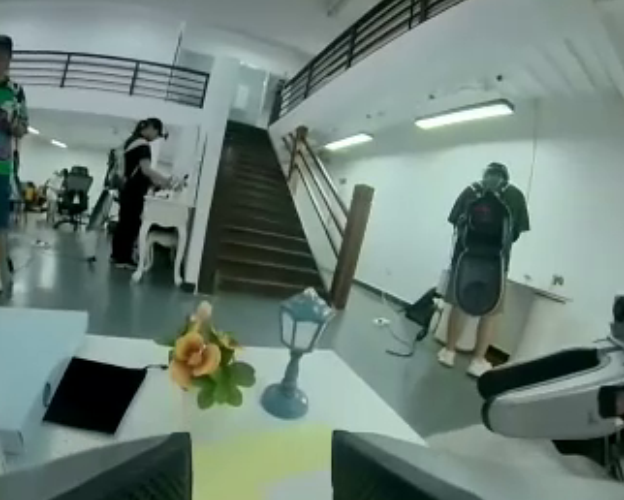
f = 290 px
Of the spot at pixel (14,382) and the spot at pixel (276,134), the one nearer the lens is the spot at pixel (14,382).
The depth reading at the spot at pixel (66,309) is 143cm.
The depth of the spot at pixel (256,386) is 44cm.
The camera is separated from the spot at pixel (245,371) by 32cm.
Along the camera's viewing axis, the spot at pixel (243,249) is 309cm out.
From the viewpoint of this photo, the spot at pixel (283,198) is 418cm away.
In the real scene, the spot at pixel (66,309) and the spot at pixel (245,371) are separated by 185cm, point to point.
